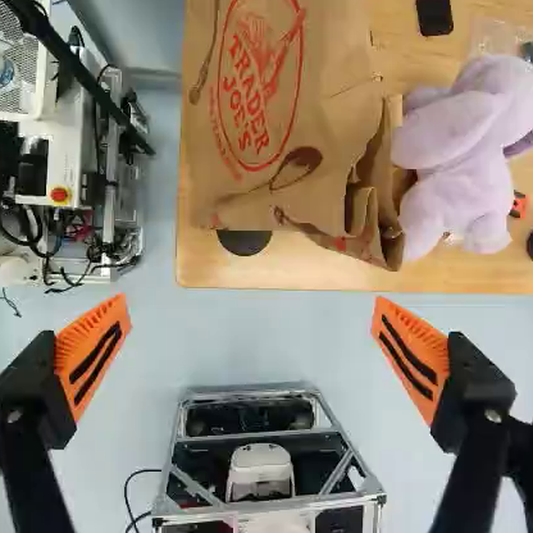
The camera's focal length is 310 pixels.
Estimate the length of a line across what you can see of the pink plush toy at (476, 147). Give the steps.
Real span ≈ 28.3 cm
Edge pixels: (468, 63), (487, 253)
Span in pixels = √((487 − 468)² + (253 − 63)²) = 191 px
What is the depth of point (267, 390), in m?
1.255
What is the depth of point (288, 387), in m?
1.267
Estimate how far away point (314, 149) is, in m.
0.258
